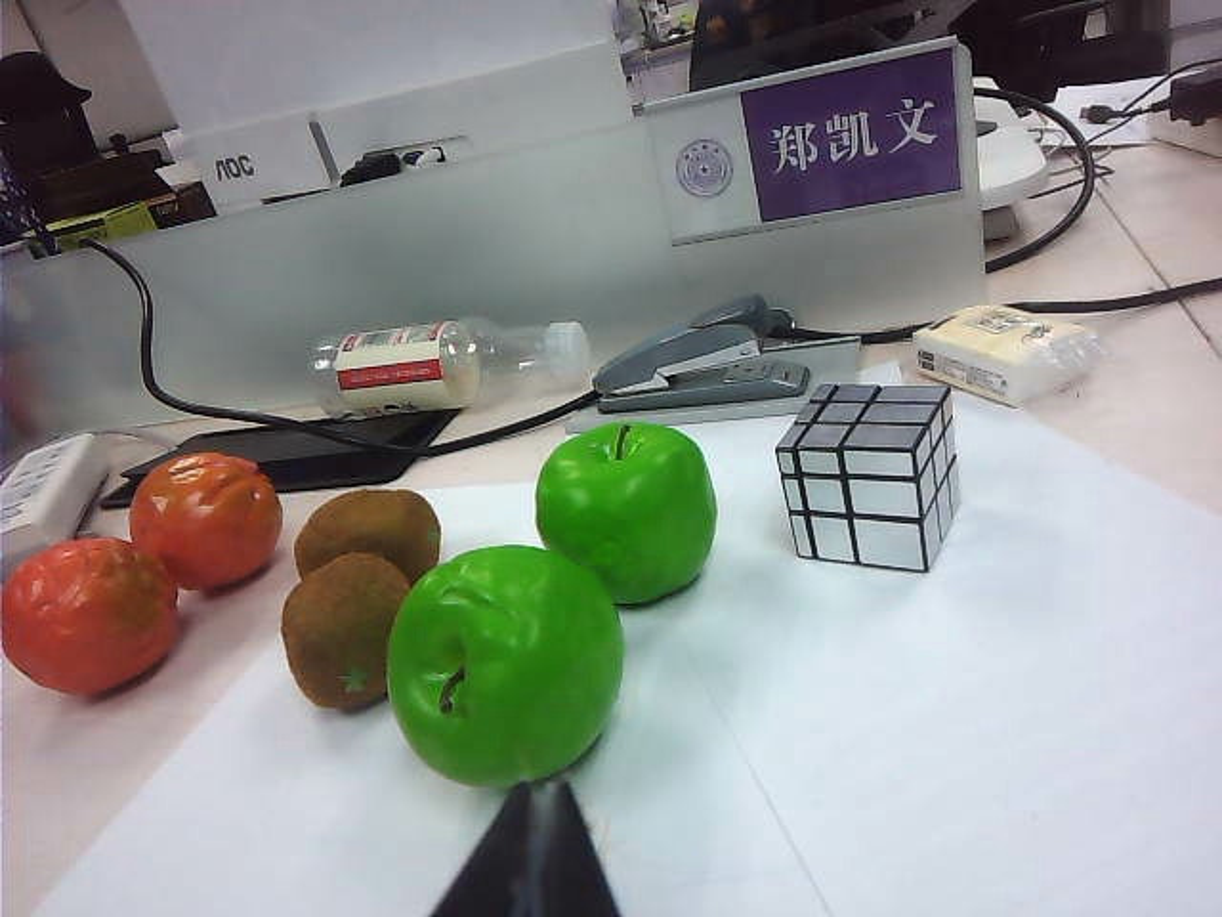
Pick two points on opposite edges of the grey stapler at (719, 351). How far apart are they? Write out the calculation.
Physical span ≈ 16.0 cm
Edge pixels: (609, 361), (857, 340)
Apparent span = sqrt((857 - 609)^2 + (361 - 340)^2) = 249 px
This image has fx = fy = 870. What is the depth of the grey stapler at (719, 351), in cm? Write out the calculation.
Depth = focal length * physical span / apparent span = 870 * 16.0 / 249 = 55.9 cm
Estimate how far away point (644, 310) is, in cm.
61.4
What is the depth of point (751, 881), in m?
0.253
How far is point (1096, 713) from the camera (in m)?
0.273
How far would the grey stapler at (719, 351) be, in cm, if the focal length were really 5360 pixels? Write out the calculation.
Depth = focal length * physical span / apparent span = 5360 * 16.0 / 249 = 344.4 cm
